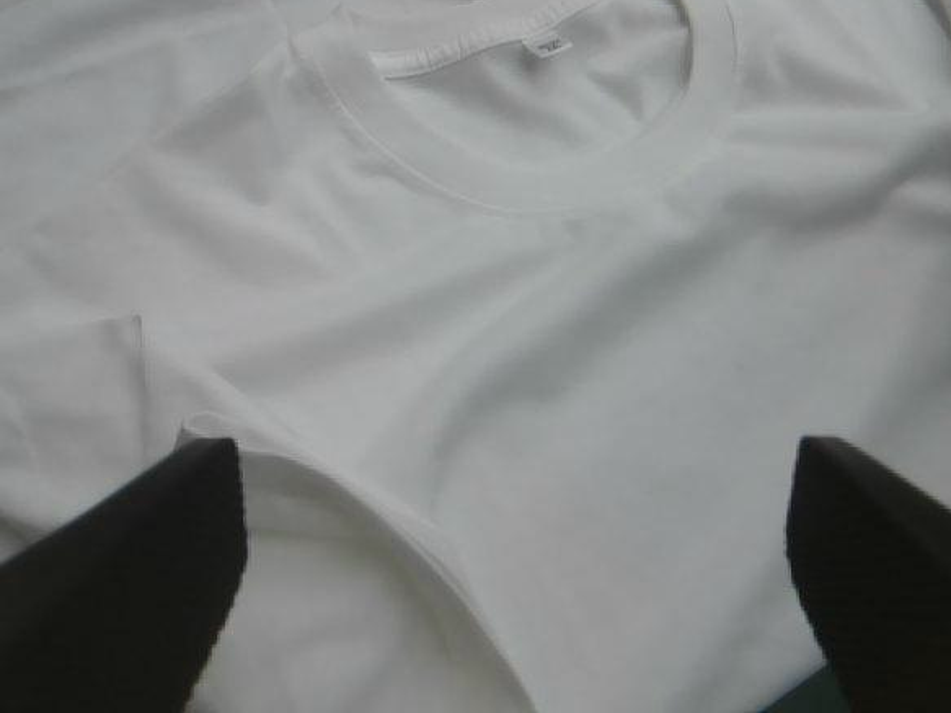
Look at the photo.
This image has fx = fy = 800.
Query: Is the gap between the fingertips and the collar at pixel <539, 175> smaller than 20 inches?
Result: yes
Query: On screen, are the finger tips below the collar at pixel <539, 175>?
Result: yes
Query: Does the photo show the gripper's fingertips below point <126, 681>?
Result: no
